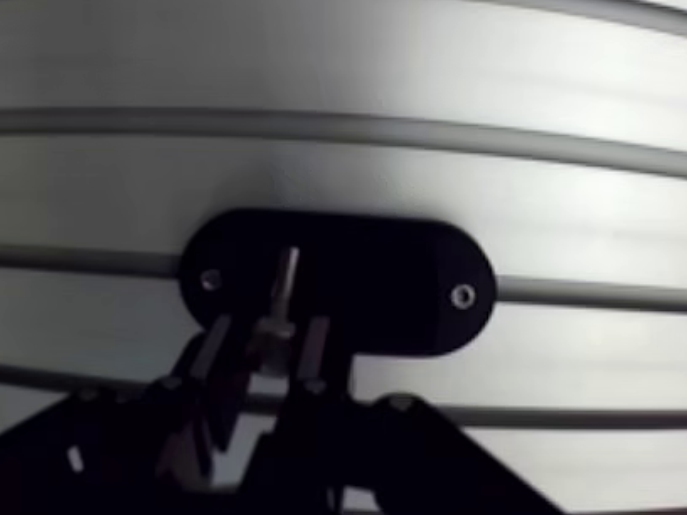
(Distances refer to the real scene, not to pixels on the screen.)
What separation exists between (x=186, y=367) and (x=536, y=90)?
0.14 meters

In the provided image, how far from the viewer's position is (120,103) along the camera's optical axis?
20.4 cm

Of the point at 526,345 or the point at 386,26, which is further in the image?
the point at 526,345

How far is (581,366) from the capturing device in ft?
0.73

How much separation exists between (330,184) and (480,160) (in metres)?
0.05

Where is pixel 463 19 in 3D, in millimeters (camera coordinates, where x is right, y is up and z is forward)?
(37, 76, 192)

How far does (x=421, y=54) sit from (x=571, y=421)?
14.7 cm

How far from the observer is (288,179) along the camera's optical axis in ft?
0.69

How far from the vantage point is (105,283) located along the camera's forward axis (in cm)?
22.2

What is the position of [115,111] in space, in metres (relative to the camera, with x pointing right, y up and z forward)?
(-0.079, 0.051, 0.210)

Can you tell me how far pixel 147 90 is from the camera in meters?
0.20

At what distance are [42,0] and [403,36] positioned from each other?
12.6 cm

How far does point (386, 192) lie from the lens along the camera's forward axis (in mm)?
209

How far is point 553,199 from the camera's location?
207 millimetres

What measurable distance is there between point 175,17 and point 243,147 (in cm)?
4.9

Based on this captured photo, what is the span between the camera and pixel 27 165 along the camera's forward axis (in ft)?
0.69

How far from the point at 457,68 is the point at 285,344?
0.10 m

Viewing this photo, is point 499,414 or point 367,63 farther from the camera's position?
point 499,414

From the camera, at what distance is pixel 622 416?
23.4 centimetres

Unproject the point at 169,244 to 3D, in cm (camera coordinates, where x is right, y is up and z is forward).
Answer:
(-6.0, 0.5, 21.7)

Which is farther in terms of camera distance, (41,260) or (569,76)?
(41,260)
